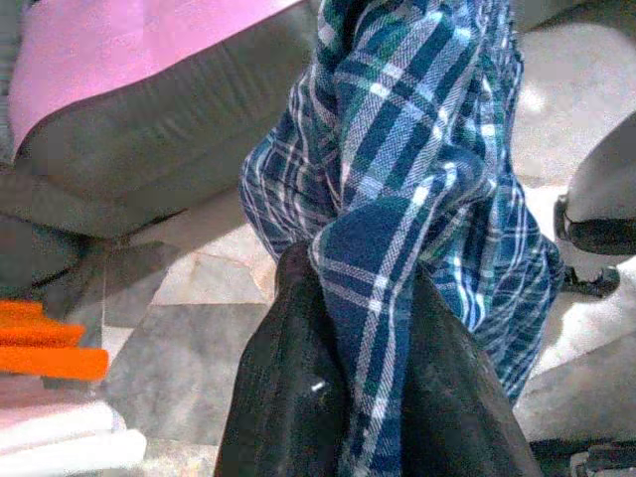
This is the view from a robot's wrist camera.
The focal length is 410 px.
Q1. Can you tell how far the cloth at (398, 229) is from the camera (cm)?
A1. 6.2 centimetres

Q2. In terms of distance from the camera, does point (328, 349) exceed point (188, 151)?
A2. no

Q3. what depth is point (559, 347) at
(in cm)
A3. 66.0 centimetres

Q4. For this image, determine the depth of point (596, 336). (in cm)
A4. 65.0 centimetres

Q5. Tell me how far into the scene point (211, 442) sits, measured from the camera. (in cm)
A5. 80.7 centimetres

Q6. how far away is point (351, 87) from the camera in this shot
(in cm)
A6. 7.6 centimetres

